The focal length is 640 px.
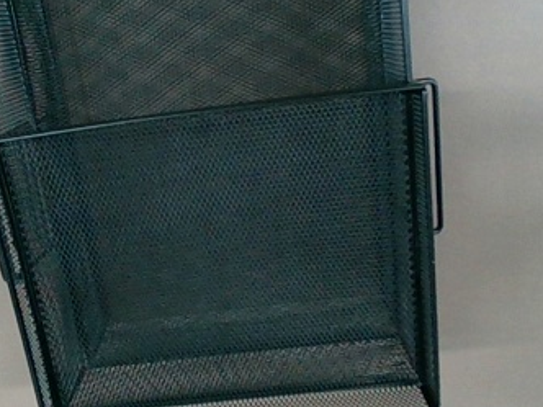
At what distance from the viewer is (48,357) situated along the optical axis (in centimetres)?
39.3

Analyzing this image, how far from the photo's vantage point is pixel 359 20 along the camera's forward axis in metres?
0.472

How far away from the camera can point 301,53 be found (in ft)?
1.565

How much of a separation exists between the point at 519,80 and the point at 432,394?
0.247 m

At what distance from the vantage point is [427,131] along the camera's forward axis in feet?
1.148

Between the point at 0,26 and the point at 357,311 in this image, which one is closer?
the point at 0,26

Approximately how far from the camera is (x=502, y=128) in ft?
1.636

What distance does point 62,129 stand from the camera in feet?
1.085

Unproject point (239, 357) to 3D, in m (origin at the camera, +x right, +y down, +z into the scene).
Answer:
(-0.022, 0.105, 0.431)

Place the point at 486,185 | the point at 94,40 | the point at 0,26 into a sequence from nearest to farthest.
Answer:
the point at 0,26 < the point at 94,40 < the point at 486,185

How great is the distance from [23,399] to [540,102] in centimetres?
49.7

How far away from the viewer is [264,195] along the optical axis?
502 millimetres

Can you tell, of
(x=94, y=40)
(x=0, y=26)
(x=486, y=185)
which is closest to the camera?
(x=0, y=26)

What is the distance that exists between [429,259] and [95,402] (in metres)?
0.237

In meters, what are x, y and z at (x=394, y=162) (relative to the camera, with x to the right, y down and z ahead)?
(0.076, -0.025, 0.402)

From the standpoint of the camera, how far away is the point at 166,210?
50.4 cm

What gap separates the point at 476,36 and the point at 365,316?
0.233 meters

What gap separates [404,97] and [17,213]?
0.237 m

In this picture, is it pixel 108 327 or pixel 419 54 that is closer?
pixel 419 54

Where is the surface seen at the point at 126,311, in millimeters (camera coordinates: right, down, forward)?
(-122, 91, 526)

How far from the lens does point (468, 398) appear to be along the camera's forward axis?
1.851ft

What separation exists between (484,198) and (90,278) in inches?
12.67
